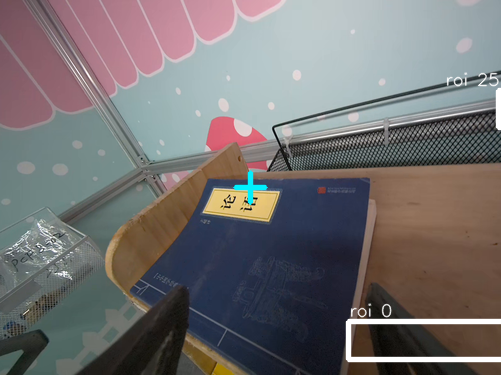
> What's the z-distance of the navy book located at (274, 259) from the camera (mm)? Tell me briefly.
Somewhere near 152mm.
